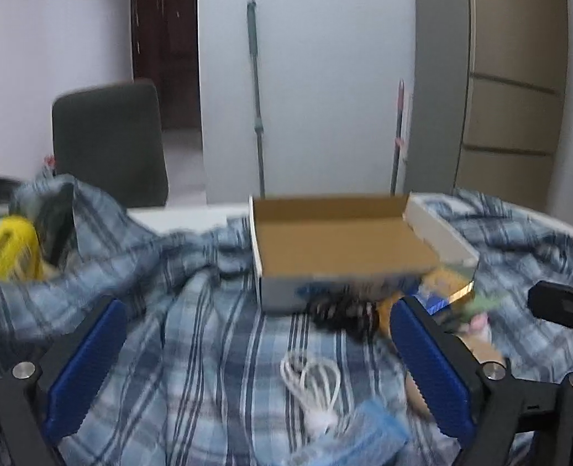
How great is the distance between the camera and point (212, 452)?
19.3cm

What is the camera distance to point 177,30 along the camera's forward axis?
325.0 centimetres

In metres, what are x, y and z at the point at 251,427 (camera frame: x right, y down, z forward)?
(-0.023, 0.142, 0.218)

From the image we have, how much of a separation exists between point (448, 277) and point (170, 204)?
2.241m

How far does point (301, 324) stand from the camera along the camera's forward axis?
317 millimetres

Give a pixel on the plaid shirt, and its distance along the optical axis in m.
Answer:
(170, 360), 0.257 m

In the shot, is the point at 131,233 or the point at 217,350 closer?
the point at 217,350

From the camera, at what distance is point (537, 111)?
96.0 cm

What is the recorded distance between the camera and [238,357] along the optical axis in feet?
0.909

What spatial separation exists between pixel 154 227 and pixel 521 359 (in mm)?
493

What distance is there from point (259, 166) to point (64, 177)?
4.136ft

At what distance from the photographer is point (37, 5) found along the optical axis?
56.25 inches

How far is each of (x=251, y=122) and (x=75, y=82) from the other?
1911 millimetres

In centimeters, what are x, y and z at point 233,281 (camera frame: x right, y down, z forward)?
(-5.8, 5.4, 36.9)

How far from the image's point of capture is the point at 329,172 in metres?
1.550

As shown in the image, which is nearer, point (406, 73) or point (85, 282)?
point (85, 282)

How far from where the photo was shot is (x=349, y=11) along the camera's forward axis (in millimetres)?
1196

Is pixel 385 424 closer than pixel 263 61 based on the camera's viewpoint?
Yes
